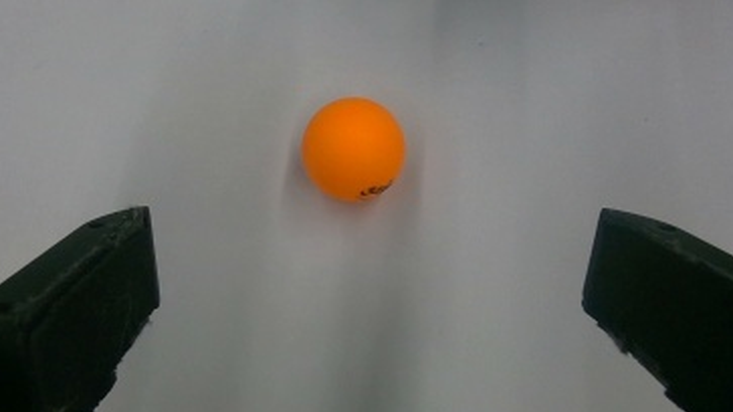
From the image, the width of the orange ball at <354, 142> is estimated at 4 centimeters.
